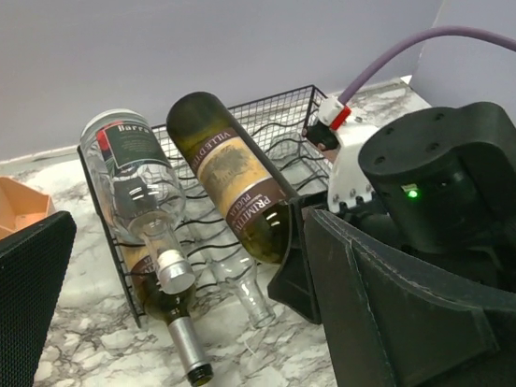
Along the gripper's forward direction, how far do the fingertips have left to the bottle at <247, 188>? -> About 14.7 cm.
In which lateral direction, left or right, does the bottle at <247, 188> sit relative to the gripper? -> Right.
